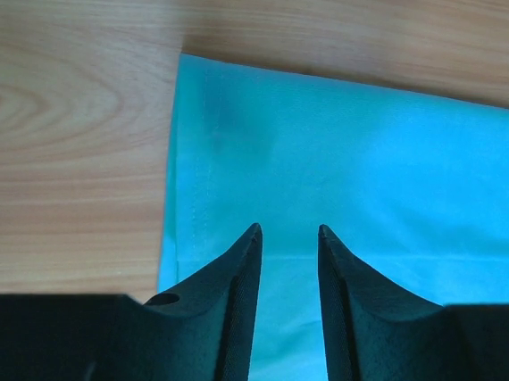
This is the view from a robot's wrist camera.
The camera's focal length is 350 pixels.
What lateral offset do the fingertips have to make up to be aligned with the teal cloth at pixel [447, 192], in centimeters?
right: 10.2
Is the teal cloth beyond where the jaws end up after a 12 cm advance along their pointing direction? Yes or no?
No.
